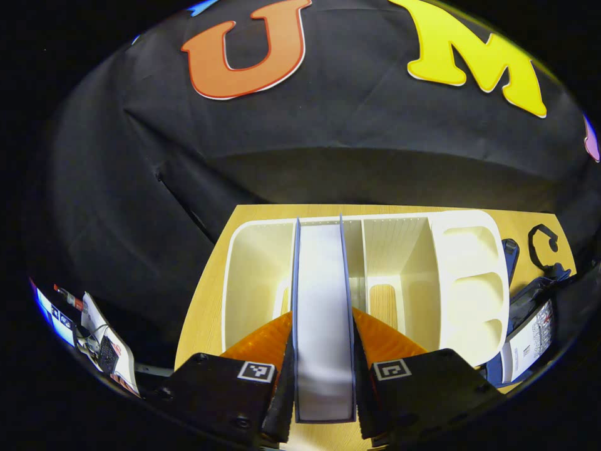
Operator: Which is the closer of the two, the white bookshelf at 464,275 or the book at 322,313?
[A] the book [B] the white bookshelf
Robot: [A]
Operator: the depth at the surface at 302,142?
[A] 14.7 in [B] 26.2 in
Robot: [A]
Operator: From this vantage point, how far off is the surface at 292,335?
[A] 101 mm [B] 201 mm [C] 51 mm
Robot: [A]
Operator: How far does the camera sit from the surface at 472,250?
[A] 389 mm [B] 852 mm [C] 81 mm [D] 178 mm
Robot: [D]
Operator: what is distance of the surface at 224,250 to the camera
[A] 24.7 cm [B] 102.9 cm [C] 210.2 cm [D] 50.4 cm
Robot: [D]
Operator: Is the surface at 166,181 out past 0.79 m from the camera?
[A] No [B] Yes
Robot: [A]
